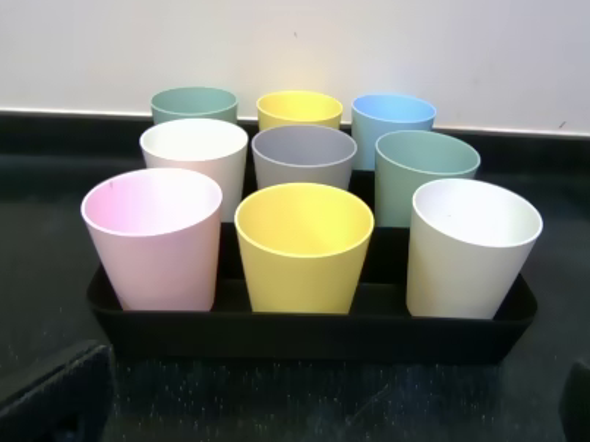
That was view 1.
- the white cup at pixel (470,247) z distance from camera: 24.1 cm
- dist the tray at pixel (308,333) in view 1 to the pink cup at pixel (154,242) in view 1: 9.6 cm
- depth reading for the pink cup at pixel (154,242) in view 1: 23.9 cm
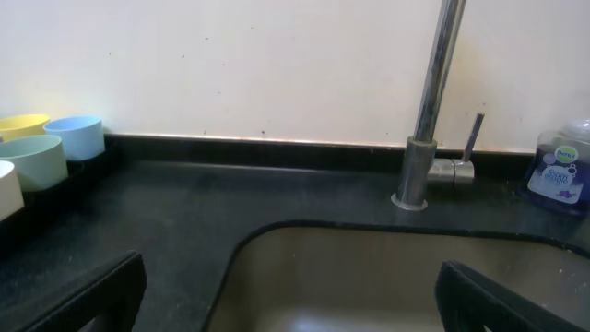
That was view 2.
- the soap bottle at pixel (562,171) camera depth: 40.0 cm
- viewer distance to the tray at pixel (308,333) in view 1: 26.1 cm
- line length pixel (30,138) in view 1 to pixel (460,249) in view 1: 44.2 cm
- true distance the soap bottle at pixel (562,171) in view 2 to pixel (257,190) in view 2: 41.8 cm
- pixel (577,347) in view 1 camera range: 29.7 cm
